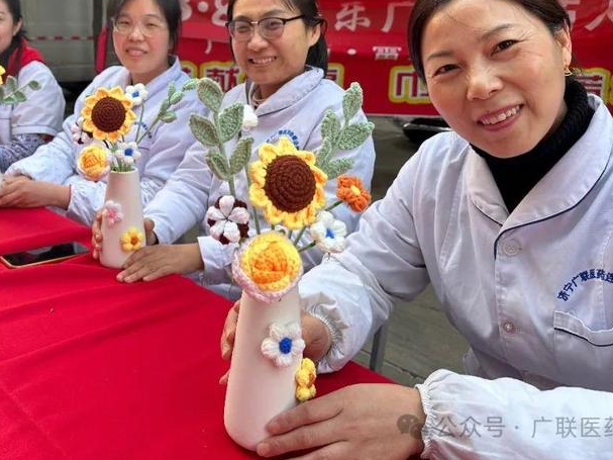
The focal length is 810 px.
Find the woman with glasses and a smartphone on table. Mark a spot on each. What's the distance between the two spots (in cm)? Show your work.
Woman with glasses: pixel (278, 113), depth ~ 152.6 cm
Smartphone on table: pixel (42, 255), depth ~ 139.7 cm
Offset across the image ~ 48.1 cm
Depth offset = 152.6 - 139.7 = 12.9 cm
Total distance = sqrt(offset across the image**2 + depth offset**2) = sqrt(48.1**2 + 12.9**2) = 49.8 cm
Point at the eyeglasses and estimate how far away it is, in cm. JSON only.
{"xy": [262, 27], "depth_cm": 148.9}
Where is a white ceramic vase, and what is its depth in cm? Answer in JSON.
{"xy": [259, 370], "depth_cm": 92.4}
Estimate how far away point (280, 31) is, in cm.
148.9
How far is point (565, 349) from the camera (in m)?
1.045
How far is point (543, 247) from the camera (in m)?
1.053
